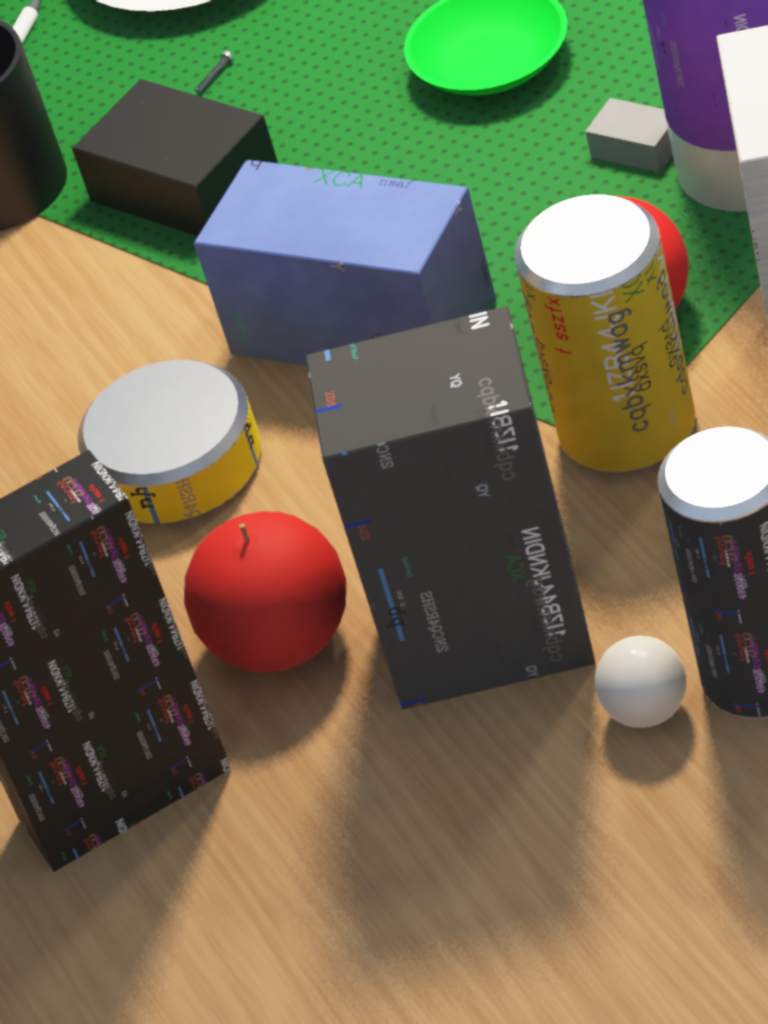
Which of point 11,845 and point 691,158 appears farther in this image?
point 691,158

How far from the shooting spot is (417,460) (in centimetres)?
138.9

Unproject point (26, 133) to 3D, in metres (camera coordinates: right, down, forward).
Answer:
(-0.188, -0.199, 1.761)

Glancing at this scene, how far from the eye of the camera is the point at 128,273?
174.4cm

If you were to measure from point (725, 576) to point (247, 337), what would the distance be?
1.220 ft

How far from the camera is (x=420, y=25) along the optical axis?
1.80 m

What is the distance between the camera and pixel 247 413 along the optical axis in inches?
63.23

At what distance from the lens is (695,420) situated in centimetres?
158.3

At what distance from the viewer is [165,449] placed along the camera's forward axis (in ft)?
5.23

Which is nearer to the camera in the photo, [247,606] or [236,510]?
[247,606]

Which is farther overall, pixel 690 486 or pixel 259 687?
pixel 259 687

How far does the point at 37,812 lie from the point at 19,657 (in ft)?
0.30

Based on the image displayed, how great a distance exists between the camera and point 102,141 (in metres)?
1.76

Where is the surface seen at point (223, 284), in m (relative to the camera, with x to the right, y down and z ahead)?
(-0.079, -0.112, 1.642)

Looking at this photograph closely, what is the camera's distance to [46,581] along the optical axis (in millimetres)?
1372

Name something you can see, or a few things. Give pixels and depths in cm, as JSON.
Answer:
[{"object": "bowl", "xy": [484, 43], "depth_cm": 180.6}, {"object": "can", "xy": [606, 332], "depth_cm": 149.8}]

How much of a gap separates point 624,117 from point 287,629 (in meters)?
0.38

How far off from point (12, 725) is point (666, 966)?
0.29m
